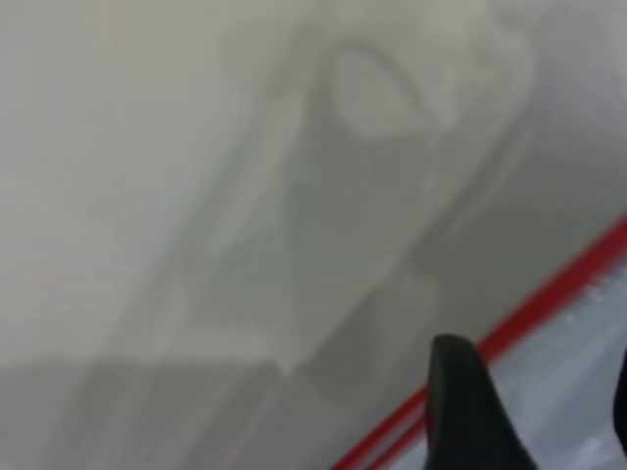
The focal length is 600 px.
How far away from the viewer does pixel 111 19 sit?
0.230m

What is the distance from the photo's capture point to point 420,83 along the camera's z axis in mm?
265

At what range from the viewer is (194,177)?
224mm

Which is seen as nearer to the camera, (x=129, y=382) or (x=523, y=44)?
(x=129, y=382)

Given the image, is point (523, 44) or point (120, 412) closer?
point (120, 412)

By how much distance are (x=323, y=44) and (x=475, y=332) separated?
13.6 centimetres

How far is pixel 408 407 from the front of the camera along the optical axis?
0.748ft

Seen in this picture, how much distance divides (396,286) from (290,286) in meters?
0.043

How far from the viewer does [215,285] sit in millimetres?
216

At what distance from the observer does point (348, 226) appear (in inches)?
9.32

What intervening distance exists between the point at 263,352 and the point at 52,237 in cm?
8.2

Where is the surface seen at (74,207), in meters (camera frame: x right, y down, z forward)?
(-0.085, -0.012, 0.209)

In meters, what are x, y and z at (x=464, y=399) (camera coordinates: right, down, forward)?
(0.023, 0.026, 0.098)

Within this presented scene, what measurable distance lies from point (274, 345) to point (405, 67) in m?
0.135

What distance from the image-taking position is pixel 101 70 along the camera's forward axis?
0.734ft

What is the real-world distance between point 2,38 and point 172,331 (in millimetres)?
122

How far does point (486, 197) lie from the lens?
260 millimetres

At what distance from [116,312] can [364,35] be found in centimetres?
15.6

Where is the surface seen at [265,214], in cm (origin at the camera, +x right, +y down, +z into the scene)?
(-2.1, -1.0, 22.8)

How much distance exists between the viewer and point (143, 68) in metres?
0.229
